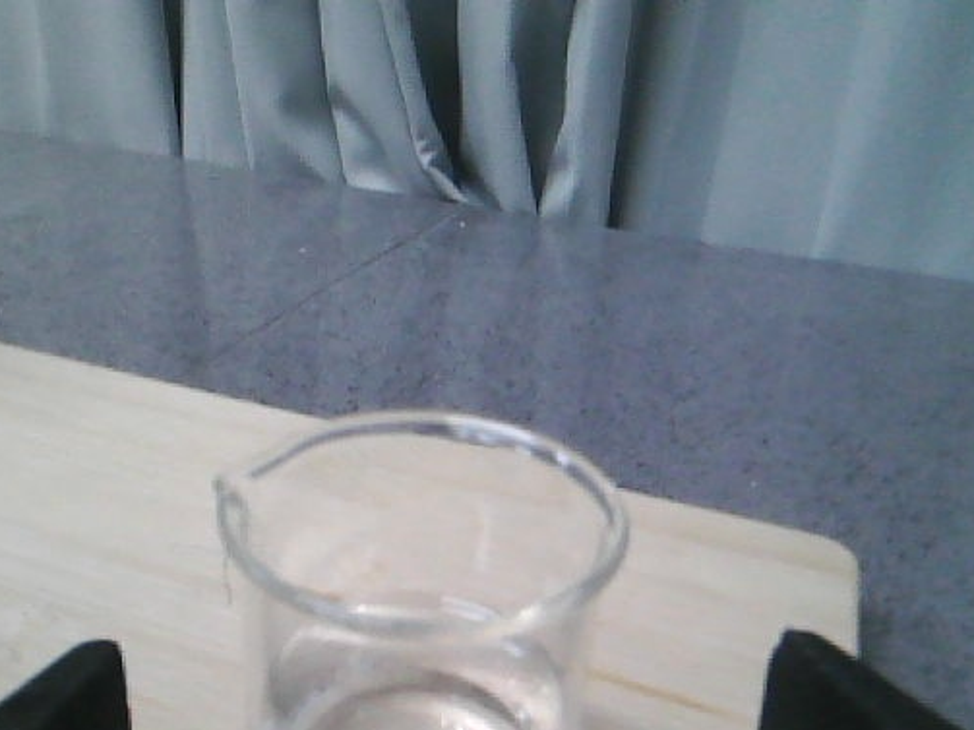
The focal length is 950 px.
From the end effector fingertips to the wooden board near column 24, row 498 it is 14.5 cm.
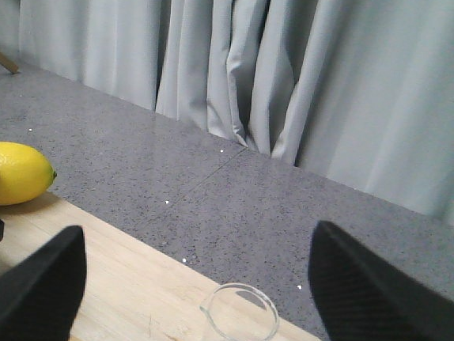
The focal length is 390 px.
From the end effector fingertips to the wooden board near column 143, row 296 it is 24.1 cm.
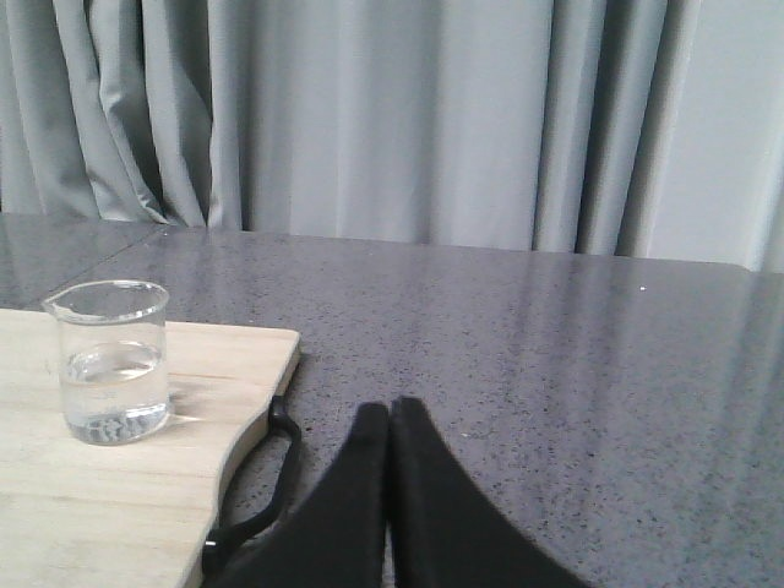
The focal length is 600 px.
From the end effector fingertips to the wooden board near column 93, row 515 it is 16.5 cm.
